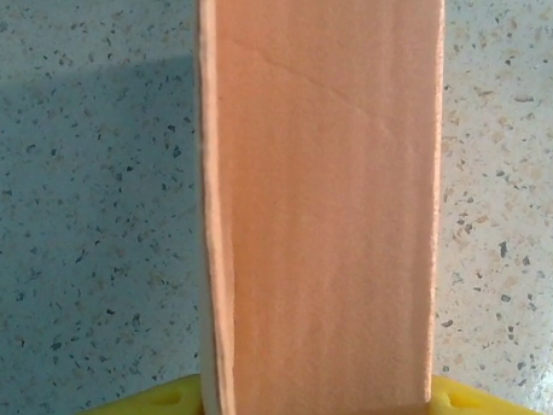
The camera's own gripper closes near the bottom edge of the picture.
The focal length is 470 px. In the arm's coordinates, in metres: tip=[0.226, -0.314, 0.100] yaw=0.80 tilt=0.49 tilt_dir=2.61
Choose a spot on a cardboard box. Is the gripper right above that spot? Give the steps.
Cardboard box: pixel (320, 41)
Where the gripper would land: (314, 403)
Error right in the picture ~ 0.004 m
Error up in the picture ~ 0.061 m
Picture right, in the arm's axes = (cos(yaw), sin(yaw)) = (cos(0.80), sin(0.80)) = (0.697, 0.717)
Picture up, in the arm's axes = (-sin(yaw), cos(yaw)) = (-0.717, 0.697)
Move = error right * picture right + error up * picture up = 0.004 * (0.697, 0.717) + 0.061 * (-0.717, 0.697) = (-0.041, 0.045) m
Goal = tip + move = (0.226, -0.314) + (-0.041, 0.045) = (0.185, -0.269) m
Distance to move = sqrt((-0.041)**2 + 0.045**2) = 0.061 m
Lined up (within 0.02 m)? 0.061 >= 0.02, so no
